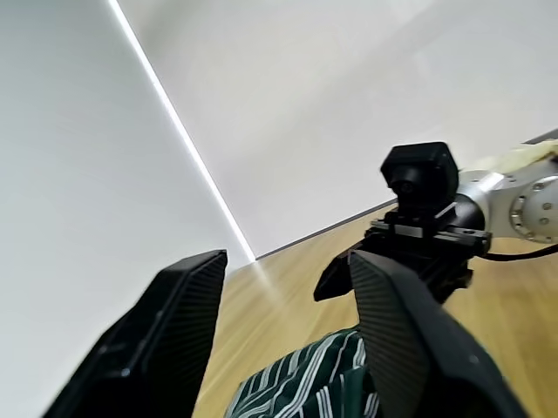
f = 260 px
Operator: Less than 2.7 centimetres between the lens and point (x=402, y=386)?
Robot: No
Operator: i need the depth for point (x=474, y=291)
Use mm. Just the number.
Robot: 262
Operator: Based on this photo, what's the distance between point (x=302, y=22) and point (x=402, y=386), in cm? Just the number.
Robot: 91
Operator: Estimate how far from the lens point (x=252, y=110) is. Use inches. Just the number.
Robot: 34
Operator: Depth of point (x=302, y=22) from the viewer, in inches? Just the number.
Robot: 29
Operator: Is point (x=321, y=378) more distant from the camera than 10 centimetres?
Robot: Yes
